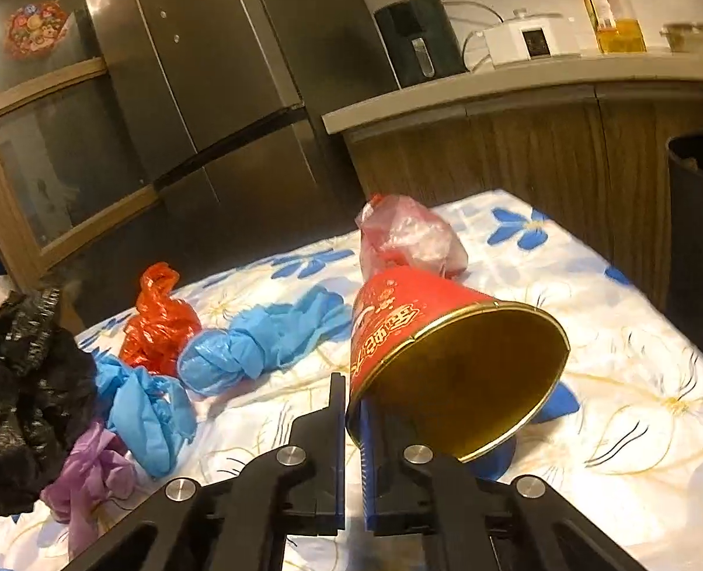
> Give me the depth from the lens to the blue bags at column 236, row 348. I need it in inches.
Roughly 8.2 inches
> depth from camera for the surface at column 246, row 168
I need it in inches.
Roughly 34.8 inches
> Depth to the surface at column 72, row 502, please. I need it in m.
Roughly 0.134 meters
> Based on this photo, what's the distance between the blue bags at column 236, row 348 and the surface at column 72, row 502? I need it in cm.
Roughly 14.9 centimeters
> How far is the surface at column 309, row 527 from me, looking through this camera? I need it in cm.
Roughly 6.6 centimeters
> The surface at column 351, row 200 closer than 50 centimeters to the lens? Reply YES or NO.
NO
